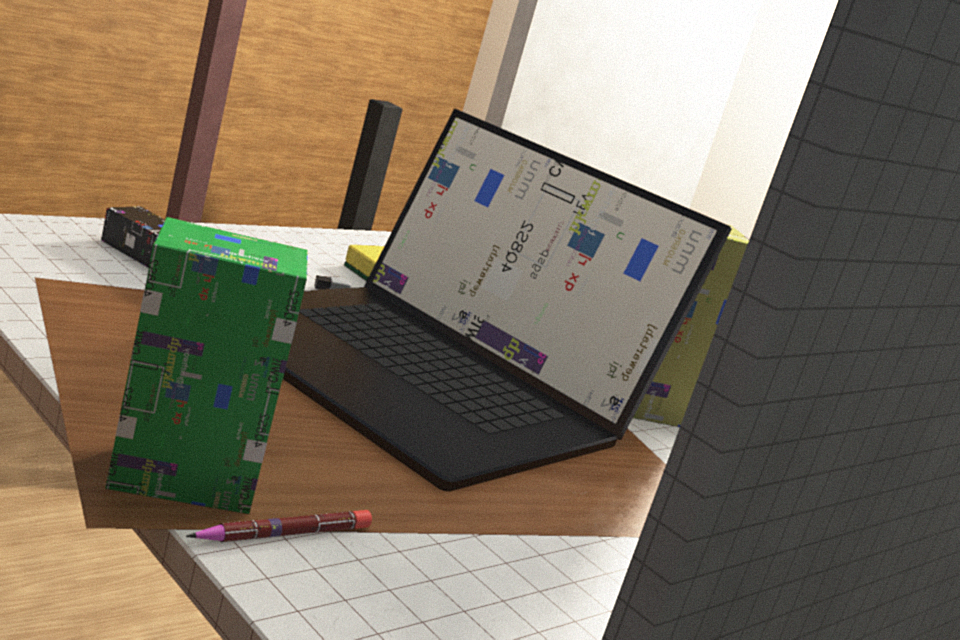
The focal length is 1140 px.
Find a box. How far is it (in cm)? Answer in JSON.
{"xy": [206, 366], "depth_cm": 72.9}
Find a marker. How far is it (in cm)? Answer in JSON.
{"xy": [285, 526], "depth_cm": 75.1}
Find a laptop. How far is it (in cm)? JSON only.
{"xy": [505, 311], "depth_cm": 114.8}
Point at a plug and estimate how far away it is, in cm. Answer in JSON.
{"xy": [330, 283], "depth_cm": 123.4}
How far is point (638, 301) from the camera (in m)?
1.07
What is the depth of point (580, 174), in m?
1.14
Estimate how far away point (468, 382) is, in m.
1.07
